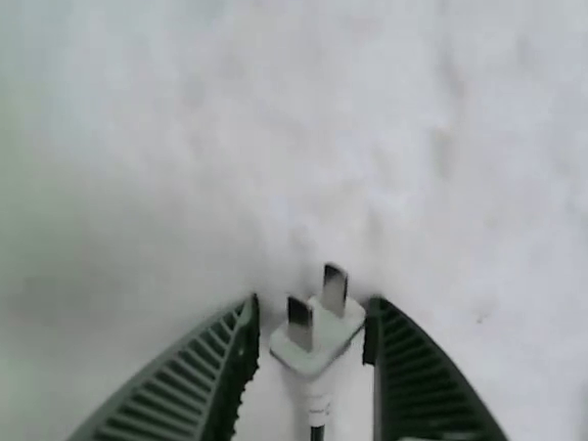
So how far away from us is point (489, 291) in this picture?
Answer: approximately 13.9 centimeters
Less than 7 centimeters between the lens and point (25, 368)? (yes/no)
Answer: no
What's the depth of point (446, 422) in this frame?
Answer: approximately 8.3 centimeters
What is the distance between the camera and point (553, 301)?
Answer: approximately 14.1 centimeters
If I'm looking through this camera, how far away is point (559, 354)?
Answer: approximately 14.9 centimeters
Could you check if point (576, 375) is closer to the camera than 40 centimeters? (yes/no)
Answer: yes
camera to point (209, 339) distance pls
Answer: approximately 10.8 centimeters
